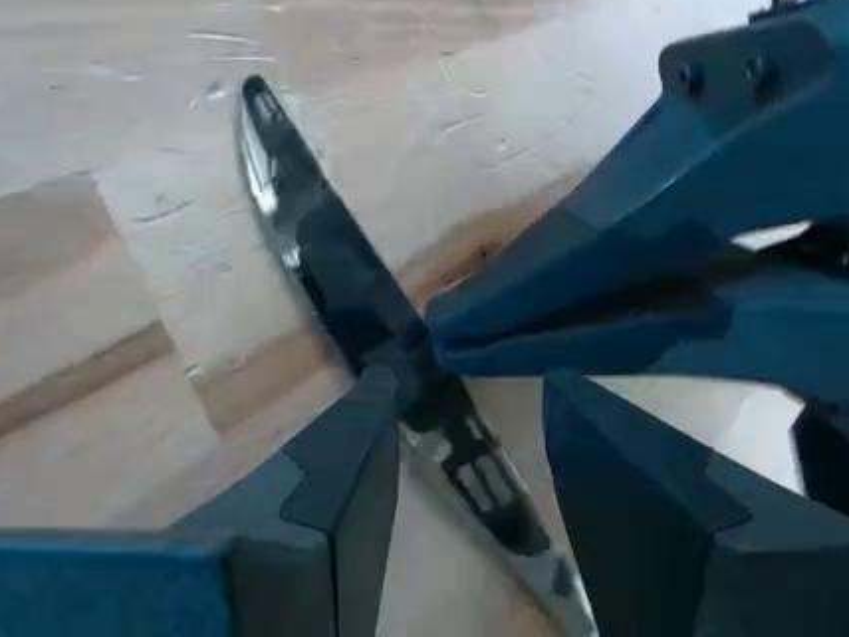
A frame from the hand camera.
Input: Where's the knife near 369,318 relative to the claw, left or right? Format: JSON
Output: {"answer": "left"}
